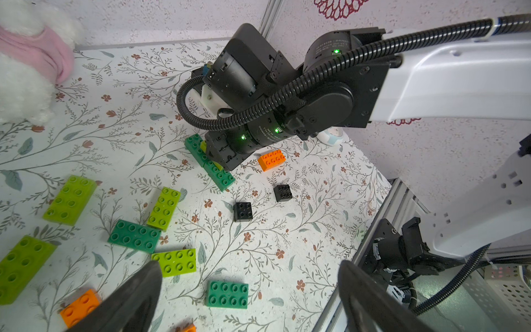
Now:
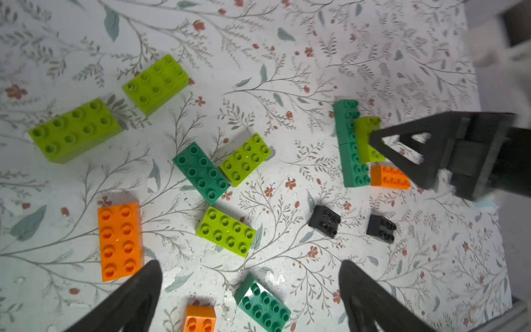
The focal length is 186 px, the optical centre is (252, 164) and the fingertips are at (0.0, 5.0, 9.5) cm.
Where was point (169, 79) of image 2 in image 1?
[79, 190]
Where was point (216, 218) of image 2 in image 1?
[160, 258]
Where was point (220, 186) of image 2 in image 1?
[153, 235]
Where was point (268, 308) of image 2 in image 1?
[229, 292]
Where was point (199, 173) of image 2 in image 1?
[132, 237]
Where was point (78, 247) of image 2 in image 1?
out of view
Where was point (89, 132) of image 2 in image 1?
[28, 262]
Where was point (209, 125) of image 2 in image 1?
[127, 202]
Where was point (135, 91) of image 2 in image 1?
[55, 213]
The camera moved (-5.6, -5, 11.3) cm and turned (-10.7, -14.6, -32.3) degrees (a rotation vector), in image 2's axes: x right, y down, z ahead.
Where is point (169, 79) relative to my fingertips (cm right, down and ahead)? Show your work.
In image 1: (79, 190)
Lens distortion: small
With the camera's turn undone = (79, 190) rotated by (10.7, 14.6, 32.3) degrees = (165, 84)
Disparity in y = 84 - 79 = 5 px, too small to triangulate
Depth ~ 20.7 cm
Right of the camera ~ -9.2 cm
Down from the camera ~ -8.9 cm
From the fingertips = (right, down, depth) - fingertips = (-9.2, -8.9, 20.7) - (0.0, 5.0, 9.5) = (-9.2, -13.9, 11.2) cm
Between the fingers? no
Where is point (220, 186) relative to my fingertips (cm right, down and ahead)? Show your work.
In image 1: (153, 235)
Lens distortion: small, but non-square pixels can throw off triangulation
Depth ~ 21.1 cm
Right of the camera = (x - centre x) * depth / focal length = (220 - 252) * 21.1 / 186 = -3.6 cm
Down from the camera = (y - centre y) * depth / focal length = (186 - 164) * 21.1 / 186 = 2.5 cm
From the fingertips = (right, down, depth) - fingertips = (-3.6, 2.5, 21.1) - (0.0, 5.0, 9.5) = (-3.6, -2.5, 11.6) cm
Between the fingers? no
